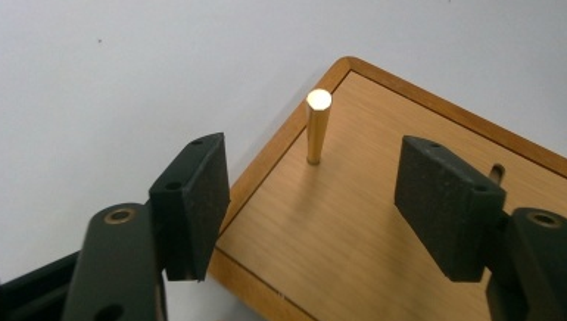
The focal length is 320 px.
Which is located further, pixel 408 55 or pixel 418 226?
pixel 408 55

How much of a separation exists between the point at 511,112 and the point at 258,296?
0.544 ft

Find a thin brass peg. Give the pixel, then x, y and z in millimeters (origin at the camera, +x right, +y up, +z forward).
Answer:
(318,125), at (12, 11, 105)

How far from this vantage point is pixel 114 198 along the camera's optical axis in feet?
0.488

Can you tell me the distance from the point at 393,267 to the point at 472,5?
0.648 ft

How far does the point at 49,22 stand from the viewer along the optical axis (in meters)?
0.205

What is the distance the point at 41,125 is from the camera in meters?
0.167

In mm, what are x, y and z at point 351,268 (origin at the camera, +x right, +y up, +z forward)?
(25, -40, 117)

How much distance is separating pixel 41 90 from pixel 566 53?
0.312 metres

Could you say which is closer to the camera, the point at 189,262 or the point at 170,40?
the point at 189,262

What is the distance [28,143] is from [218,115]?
95 millimetres

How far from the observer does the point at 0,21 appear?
20.5 cm

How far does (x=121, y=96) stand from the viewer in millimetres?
177

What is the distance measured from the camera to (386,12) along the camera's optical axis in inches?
8.28

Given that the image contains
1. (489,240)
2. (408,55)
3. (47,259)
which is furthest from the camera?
(408,55)

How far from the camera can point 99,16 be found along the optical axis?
0.207 meters

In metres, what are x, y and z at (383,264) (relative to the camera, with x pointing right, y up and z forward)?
(0.037, -0.039, 0.117)

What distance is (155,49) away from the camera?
0.194 meters
